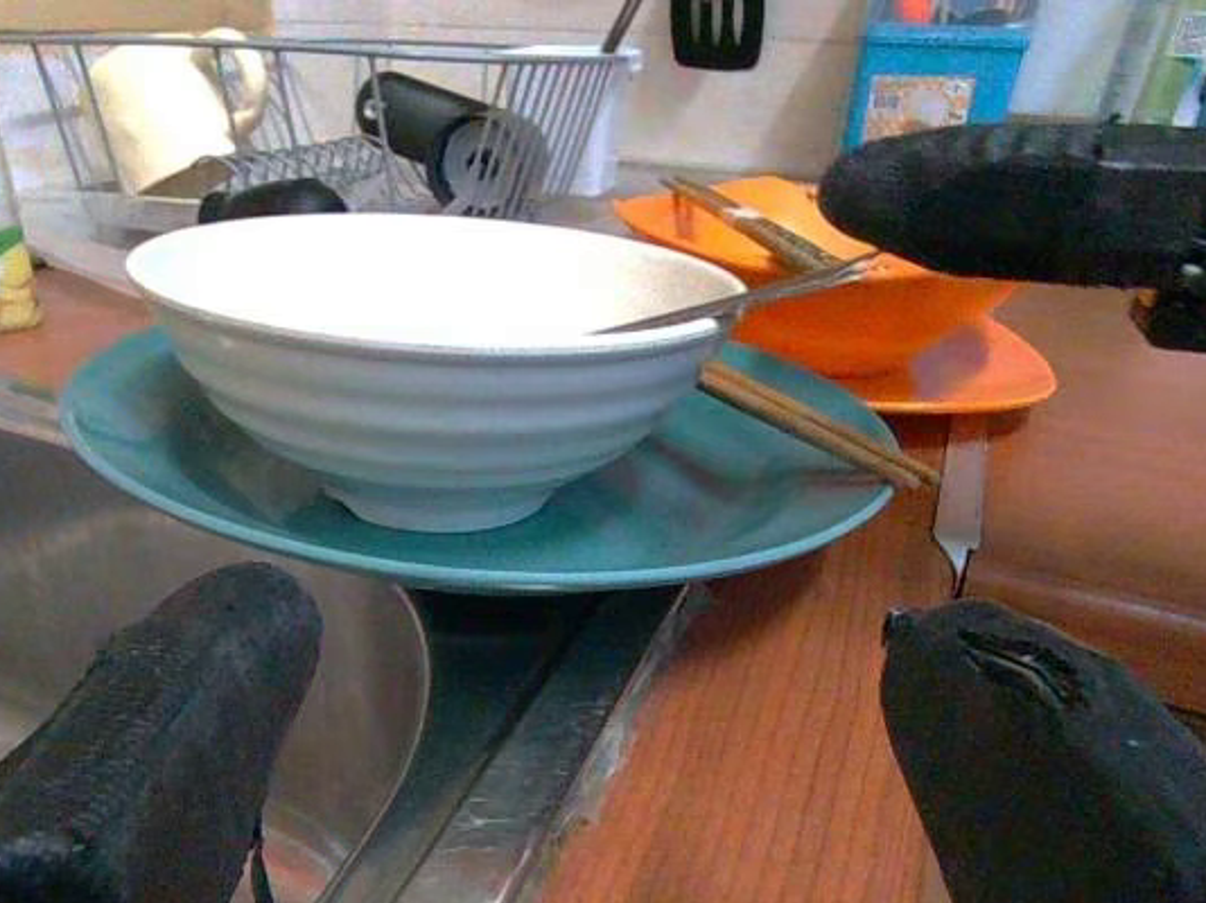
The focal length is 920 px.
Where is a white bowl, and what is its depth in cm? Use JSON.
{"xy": [412, 355], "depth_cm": 17.2}
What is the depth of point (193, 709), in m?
0.070
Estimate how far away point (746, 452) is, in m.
0.282
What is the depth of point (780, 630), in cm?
23.2
